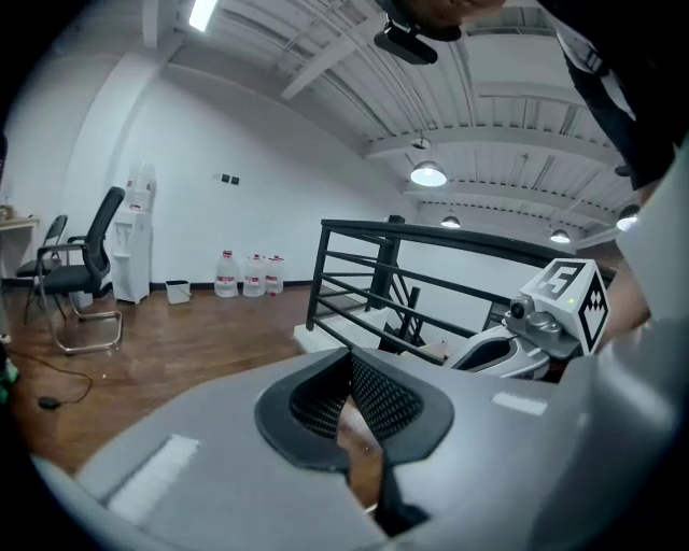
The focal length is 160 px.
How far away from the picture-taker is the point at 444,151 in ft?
7.393

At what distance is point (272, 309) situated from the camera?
61.59 inches

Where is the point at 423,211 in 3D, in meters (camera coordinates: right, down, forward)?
(2.743, -2.141, 5.231)

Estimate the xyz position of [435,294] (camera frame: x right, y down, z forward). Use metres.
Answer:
(2.687, 0.670, 4.500)

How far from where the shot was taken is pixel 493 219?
12.260 feet

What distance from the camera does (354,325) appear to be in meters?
1.442

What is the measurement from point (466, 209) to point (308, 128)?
5024mm

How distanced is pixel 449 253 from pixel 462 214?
1.392m

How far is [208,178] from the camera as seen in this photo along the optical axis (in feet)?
4.069

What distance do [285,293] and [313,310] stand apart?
1110 millimetres

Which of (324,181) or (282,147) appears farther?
(324,181)

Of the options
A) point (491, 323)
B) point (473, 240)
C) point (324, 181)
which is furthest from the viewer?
point (491, 323)

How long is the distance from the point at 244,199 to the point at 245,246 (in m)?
0.558

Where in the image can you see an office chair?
(81,270)

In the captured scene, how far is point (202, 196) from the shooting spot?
1.267 metres

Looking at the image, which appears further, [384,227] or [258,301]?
[258,301]

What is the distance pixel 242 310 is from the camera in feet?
4.498

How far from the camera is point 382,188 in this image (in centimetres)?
333.8
